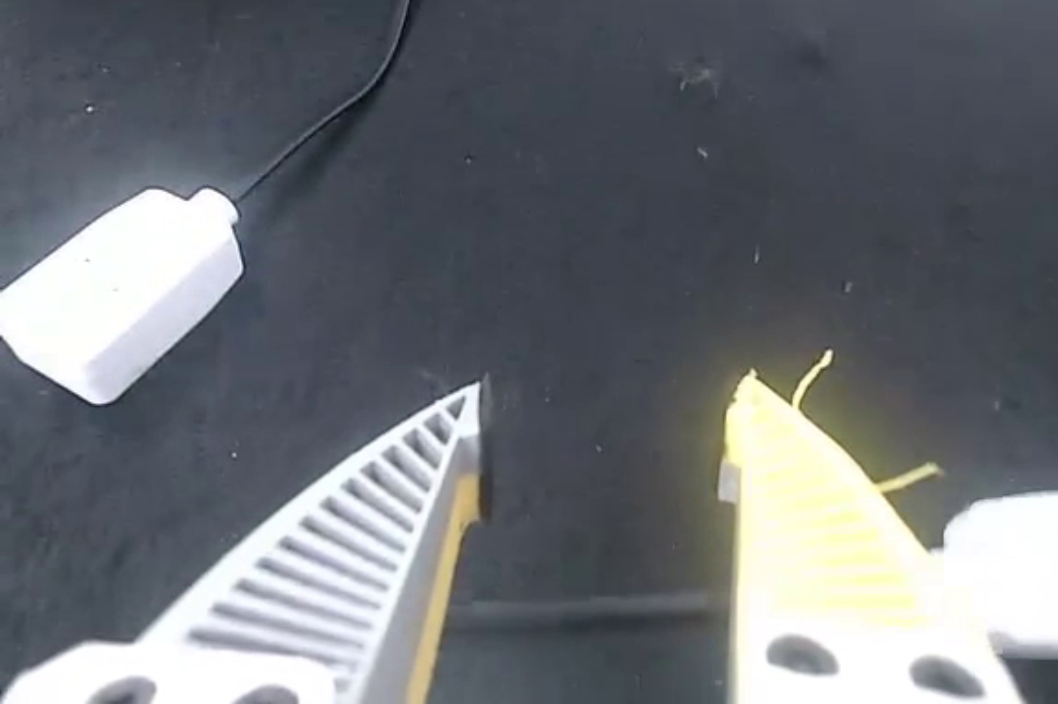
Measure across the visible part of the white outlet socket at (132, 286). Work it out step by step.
Physical size ~ 3.3 cm
Edges: (82, 230), (180, 340)
Size in pixels = sqrt((180 - 82)**2 + (340 - 230)**2) = 147 px
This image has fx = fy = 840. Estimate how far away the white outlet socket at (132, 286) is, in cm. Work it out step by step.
Depth = focal length * physical size / size in pixels = 840 * 3.3 / 147 = 18.9 cm
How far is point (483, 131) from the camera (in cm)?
25.7
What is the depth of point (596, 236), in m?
0.24
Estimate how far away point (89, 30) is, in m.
0.27
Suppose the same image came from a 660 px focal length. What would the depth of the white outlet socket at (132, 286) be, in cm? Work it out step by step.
Depth = focal length * physical size / size in pixels = 660 * 3.3 / 147 = 14.8 cm
